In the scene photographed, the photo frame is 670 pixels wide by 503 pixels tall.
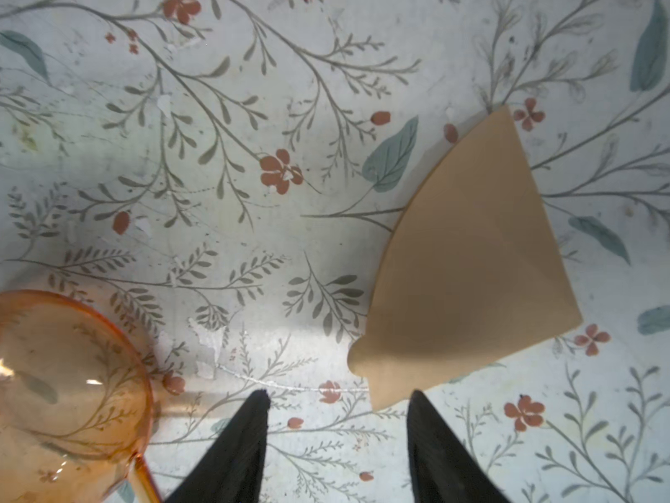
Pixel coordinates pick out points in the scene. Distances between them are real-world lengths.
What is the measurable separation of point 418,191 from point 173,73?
0.117m

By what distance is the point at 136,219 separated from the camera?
134mm

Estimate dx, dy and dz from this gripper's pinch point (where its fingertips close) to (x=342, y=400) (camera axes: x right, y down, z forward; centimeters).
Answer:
(0.4, 2.3, 5.0)

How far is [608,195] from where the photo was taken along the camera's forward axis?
0.122 meters

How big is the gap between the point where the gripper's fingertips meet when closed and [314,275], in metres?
0.055

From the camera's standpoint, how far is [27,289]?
0.468ft

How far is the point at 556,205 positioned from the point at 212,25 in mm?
165

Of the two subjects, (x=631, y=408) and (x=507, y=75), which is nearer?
(x=507, y=75)

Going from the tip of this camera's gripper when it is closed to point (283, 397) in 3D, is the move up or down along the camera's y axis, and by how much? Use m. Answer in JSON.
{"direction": "down", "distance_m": 0.022}

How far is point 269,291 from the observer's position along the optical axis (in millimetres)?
137

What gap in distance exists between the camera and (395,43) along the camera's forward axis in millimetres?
115

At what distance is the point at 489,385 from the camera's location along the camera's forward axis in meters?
0.140

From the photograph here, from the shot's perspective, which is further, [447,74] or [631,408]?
[631,408]

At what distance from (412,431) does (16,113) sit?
20.7 centimetres

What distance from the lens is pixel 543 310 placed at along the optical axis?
130 mm

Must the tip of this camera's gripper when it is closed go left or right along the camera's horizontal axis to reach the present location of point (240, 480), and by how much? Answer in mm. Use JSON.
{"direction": "left", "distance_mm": 22}

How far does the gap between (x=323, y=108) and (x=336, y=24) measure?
3.1cm

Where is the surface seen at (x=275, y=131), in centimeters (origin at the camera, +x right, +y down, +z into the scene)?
(-2.6, -4.9, 12.4)

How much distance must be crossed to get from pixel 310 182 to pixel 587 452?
188mm

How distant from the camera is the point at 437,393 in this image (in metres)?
0.143

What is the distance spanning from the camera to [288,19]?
11.6 cm

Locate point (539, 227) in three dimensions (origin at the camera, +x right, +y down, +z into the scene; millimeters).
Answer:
(91, -10, 124)

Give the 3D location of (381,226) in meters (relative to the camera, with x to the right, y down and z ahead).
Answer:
(0.021, -0.011, 0.129)

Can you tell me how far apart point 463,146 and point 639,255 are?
9.3cm
